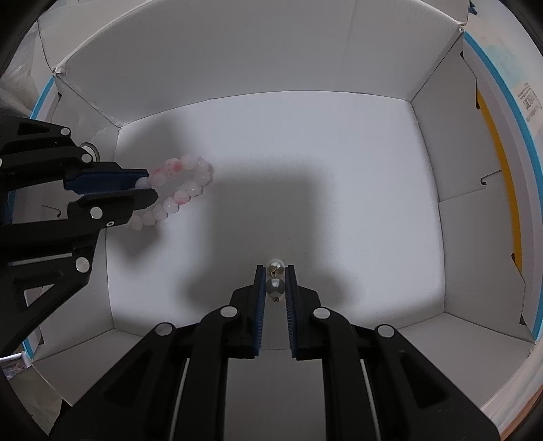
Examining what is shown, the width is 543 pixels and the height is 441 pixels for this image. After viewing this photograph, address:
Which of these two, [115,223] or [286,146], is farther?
[286,146]

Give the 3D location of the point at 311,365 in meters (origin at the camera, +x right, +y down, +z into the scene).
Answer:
(0.023, 0.098, 0.114)

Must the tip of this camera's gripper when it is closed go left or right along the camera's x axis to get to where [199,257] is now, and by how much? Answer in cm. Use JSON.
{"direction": "left", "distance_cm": 6.1}

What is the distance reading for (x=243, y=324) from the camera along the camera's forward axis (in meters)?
0.072

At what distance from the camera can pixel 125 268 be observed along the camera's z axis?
15.2cm

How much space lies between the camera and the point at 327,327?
6.7 centimetres

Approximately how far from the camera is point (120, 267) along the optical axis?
152 mm

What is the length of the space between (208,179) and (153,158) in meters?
0.064

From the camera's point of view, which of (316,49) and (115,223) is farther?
(316,49)

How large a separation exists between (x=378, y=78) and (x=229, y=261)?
20.6cm

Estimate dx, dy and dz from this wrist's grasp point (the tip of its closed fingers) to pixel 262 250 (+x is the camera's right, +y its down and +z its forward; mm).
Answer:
(-12, -15, 22)

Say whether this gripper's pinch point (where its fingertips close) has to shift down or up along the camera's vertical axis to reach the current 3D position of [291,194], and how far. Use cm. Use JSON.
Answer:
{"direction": "up", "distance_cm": 5.6}

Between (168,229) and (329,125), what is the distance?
0.161 metres

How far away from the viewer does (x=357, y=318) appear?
5.64 inches

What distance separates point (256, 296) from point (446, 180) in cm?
18.1

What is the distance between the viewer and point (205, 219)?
155 millimetres

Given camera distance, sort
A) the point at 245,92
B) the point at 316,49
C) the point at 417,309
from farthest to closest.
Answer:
the point at 245,92 > the point at 417,309 > the point at 316,49

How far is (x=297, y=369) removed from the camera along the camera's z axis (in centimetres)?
11.2

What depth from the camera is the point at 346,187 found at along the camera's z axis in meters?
0.156

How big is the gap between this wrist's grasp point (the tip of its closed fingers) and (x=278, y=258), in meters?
0.023

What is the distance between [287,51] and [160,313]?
0.777 feet

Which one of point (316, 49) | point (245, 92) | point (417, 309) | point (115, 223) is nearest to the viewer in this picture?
point (115, 223)

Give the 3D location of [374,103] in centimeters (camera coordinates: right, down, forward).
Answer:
(9.5, -11.4, 16.5)

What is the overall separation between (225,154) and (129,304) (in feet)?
0.542

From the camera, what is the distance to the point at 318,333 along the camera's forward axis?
2.68 inches

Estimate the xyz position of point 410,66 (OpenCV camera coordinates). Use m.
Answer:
(0.117, -0.136, 0.117)
